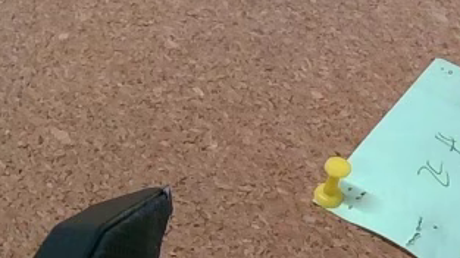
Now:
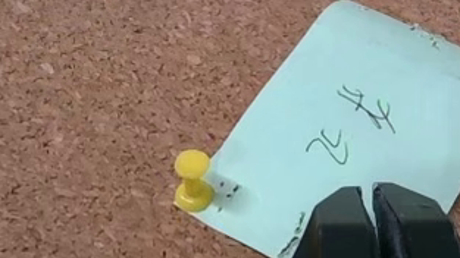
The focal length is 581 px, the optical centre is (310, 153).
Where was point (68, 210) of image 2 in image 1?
[227, 199]
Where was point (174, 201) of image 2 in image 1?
[312, 199]
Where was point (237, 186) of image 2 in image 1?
[364, 192]
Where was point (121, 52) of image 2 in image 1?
[257, 84]
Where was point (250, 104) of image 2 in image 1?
[369, 132]
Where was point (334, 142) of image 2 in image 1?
[437, 171]
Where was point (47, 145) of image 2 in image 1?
[205, 149]
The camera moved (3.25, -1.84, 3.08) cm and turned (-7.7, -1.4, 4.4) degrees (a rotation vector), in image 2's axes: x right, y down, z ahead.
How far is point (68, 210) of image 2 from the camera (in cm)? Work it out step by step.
Same point in image 1: (227, 199)
Lens distortion: small
With the camera's turn undone = (227, 199) rotated by (7.7, 1.4, -4.4) degrees = (242, 127)
Shift in x = 242 - 68 = 174 px
Pixels from centre = 242 - 310 = -68 px
Depth = (focal length * move right - pixels from centre * move ahead) / shift = (581 * 3.25 - (-68) * 3.08) / 174 = (1888.25 - (-209.44)) / 174 = 2097.69 / 174 = 12.1 cm
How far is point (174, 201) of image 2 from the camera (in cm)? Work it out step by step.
Same point in image 1: (312, 199)
Lens distortion: small
With the camera's turn undone = (312, 199) rotated by (7.7, 1.4, -4.4) degrees = (327, 120)
Shift in x = 327 - 174 = 153 px
Pixels from centre = 327 - 310 = 17 px
Depth = (focal length * move right - pixels from centre * move ahead) / shift = (581 * 3.25 - 17 * 3.08) / 153 = (1888.25 - 52.36) / 153 = 1835.89 / 153 = 12.0 cm
